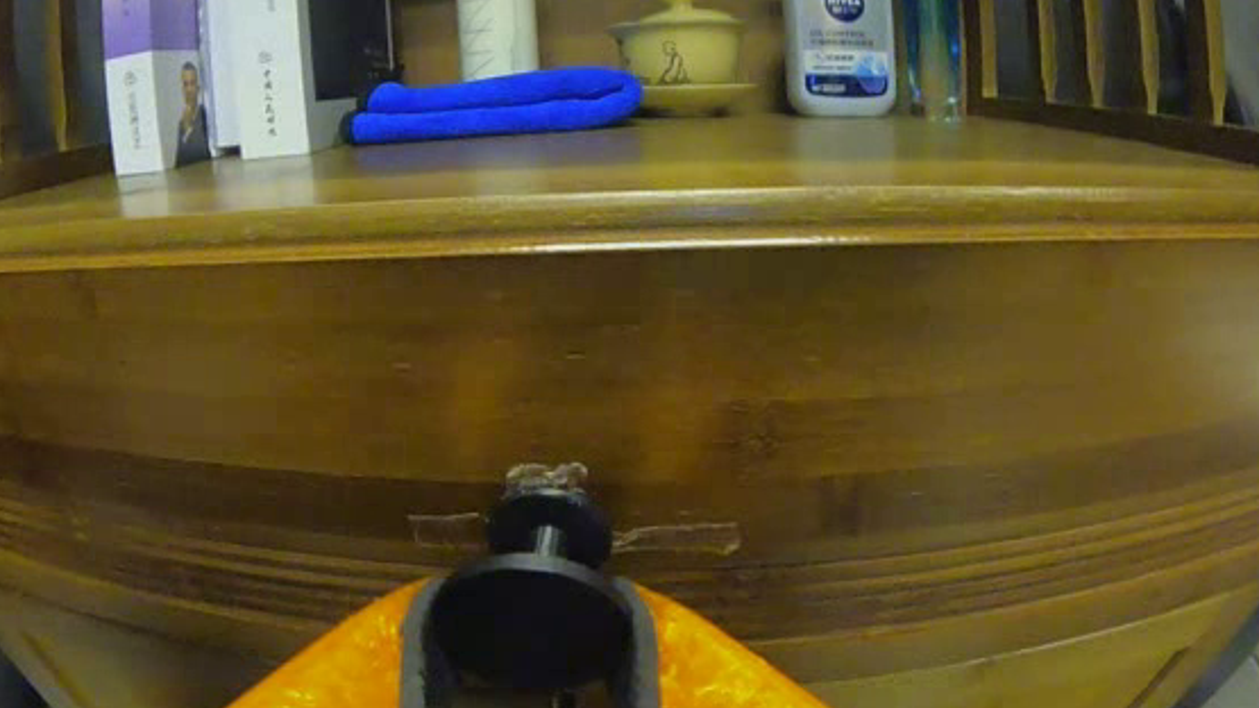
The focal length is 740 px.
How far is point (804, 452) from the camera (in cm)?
15.2
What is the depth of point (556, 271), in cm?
14.6
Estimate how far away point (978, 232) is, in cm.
13.6
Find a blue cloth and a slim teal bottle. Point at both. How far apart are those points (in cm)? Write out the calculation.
Blue cloth: pixel (536, 103), depth ≈ 33.8 cm
Slim teal bottle: pixel (928, 1), depth ≈ 36.0 cm
Gap in the image plane ≈ 24.4 cm
Depth gap = 36.0 - 33.8 = 2.2 cm
Distance = √(gap in the image plane² + depth gap²) = √(24.4² + 2.2²) = 24.5 cm
